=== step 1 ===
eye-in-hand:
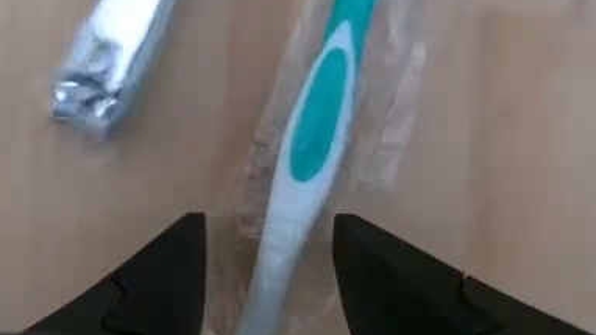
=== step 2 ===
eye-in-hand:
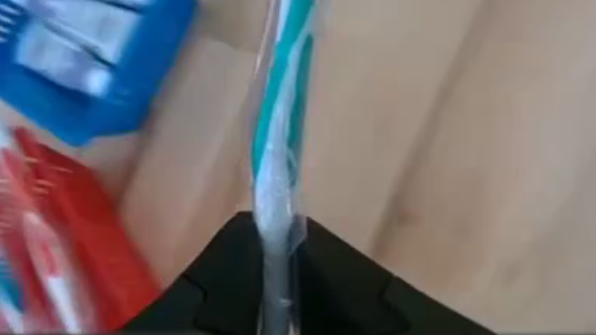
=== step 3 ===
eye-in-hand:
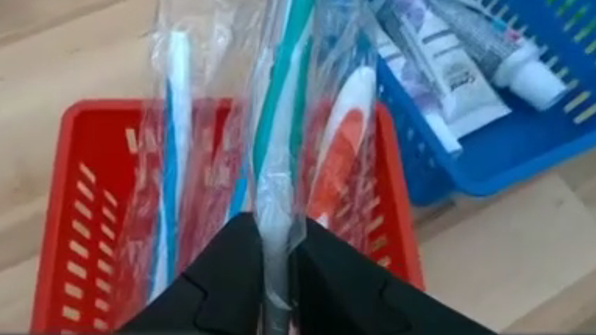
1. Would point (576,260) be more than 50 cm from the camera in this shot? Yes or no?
no
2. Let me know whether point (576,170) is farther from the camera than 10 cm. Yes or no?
yes
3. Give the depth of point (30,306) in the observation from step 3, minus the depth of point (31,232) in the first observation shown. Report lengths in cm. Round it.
8 cm
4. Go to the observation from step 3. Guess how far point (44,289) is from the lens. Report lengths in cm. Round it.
14 cm
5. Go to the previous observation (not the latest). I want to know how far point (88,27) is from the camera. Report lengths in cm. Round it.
29 cm
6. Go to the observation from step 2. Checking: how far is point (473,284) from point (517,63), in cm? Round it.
10 cm
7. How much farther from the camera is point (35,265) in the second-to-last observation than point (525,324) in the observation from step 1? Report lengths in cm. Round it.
18 cm
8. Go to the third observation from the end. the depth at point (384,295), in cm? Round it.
8 cm
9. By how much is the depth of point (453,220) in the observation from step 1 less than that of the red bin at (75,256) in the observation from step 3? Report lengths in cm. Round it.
3 cm
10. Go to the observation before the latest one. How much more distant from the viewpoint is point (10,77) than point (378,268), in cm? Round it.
20 cm
